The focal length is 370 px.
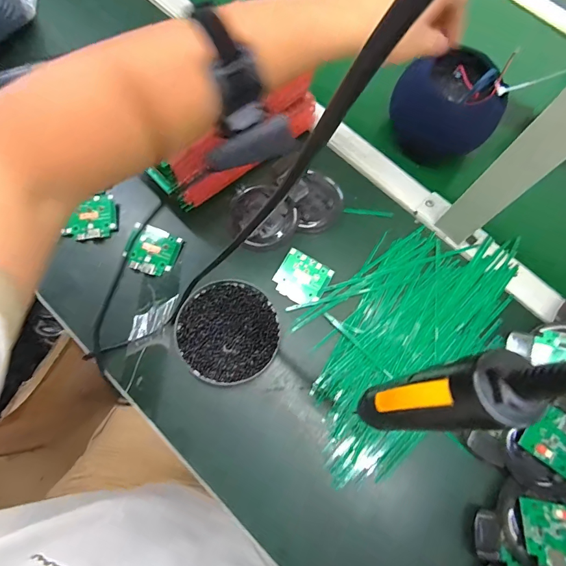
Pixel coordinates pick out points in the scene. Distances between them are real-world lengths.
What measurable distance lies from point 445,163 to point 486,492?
0.398 metres

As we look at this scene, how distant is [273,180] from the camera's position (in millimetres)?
460

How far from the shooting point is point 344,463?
384 mm

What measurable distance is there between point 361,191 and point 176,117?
1.297ft

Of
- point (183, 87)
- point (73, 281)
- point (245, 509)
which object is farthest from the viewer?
point (73, 281)

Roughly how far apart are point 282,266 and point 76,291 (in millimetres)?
248

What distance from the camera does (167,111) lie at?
0.235m

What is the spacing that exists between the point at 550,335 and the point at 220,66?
42.8 cm

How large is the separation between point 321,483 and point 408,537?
106mm

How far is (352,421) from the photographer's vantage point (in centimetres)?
39.5

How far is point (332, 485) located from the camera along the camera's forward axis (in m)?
0.377

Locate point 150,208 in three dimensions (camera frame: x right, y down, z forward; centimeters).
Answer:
(-16.6, -9.4, 46.1)

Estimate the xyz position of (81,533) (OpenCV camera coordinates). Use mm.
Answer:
(-137, 171, 250)

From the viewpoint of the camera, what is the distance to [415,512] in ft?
1.267

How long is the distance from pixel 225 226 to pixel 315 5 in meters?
0.252

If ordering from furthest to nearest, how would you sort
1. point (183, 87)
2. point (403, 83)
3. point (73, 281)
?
point (403, 83)
point (73, 281)
point (183, 87)

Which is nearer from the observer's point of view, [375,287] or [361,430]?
[361,430]

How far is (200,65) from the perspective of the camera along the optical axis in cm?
22.9

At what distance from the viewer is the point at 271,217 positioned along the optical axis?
17.60 inches

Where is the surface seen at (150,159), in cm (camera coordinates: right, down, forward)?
(-9.2, -8.6, 25.6)

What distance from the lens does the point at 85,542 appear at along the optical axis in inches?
9.70

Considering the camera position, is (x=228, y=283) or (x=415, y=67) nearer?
(x=228, y=283)

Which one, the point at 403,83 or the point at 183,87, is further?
the point at 403,83
